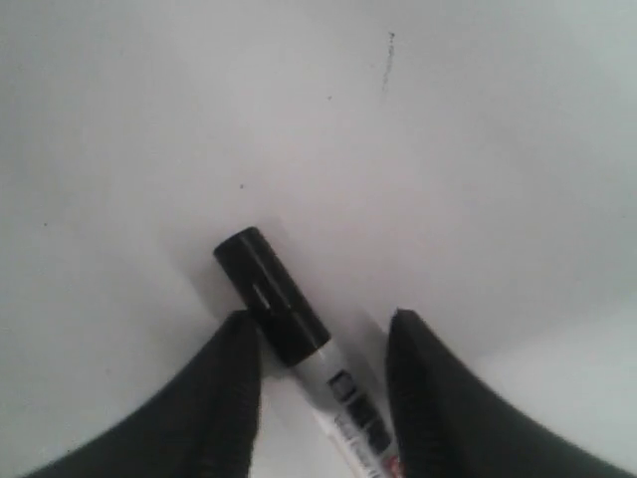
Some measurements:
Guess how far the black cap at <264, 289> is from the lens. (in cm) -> Around 12.9 centimetres.
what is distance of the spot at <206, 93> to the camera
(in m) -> Around 0.147 metres.
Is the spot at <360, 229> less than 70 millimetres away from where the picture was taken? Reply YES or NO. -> NO.
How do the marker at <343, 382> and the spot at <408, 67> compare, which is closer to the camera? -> The marker at <343, 382>.
